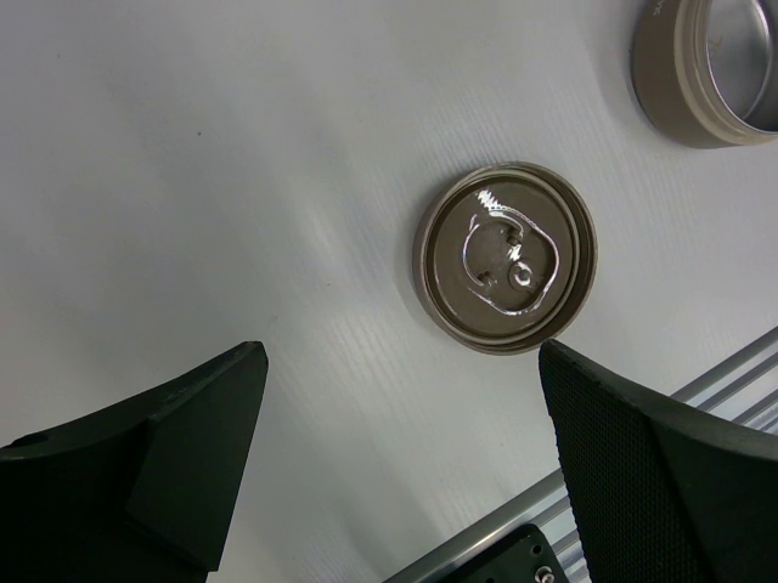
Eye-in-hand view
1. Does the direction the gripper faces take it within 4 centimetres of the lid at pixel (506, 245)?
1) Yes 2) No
2
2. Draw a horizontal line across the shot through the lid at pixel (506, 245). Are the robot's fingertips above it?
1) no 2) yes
1
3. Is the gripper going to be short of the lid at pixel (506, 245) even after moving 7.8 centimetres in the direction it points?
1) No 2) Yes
2
